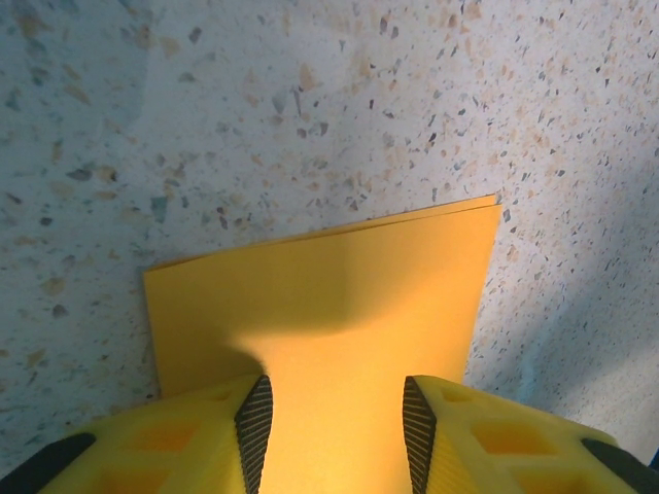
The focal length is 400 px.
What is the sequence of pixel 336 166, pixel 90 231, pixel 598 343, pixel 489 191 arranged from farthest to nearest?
pixel 598 343
pixel 489 191
pixel 336 166
pixel 90 231

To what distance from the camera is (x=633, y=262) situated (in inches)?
8.00

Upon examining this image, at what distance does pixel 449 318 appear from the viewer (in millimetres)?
125

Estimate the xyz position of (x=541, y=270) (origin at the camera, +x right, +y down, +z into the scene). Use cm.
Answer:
(7.9, 0.9, 14.9)

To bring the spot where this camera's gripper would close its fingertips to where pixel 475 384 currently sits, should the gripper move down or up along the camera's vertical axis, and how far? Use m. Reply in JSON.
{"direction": "down", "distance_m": 0.019}

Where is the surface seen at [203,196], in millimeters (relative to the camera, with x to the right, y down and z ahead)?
(-22, -9, 70)

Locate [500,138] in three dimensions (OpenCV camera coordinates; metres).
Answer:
(0.047, -0.029, 0.109)

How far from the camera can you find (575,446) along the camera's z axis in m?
0.060

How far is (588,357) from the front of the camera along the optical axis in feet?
0.713

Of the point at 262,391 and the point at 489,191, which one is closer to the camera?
the point at 262,391

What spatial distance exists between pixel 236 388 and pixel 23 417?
3.5 cm

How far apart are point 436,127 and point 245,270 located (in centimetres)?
5.5

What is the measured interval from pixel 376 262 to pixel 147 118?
0.059 m

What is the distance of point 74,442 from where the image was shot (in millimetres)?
61

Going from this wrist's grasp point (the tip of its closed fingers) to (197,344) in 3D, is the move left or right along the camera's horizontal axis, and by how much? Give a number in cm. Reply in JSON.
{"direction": "left", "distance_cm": 2.7}

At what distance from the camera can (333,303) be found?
0.095 metres

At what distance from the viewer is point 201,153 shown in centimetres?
6.7

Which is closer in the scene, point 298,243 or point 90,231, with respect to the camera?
point 90,231

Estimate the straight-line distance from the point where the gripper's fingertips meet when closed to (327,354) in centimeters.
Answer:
1.1

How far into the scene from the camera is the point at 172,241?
0.069m

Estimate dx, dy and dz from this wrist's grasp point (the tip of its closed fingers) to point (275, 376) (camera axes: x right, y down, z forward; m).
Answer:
(-0.014, -0.004, 0.001)

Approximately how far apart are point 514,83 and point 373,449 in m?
0.117

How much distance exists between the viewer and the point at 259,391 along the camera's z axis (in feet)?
0.282

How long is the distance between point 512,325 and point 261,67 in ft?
0.434

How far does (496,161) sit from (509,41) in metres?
0.030

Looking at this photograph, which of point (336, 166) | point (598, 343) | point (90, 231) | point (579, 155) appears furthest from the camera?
point (598, 343)

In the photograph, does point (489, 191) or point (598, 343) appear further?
point (598, 343)
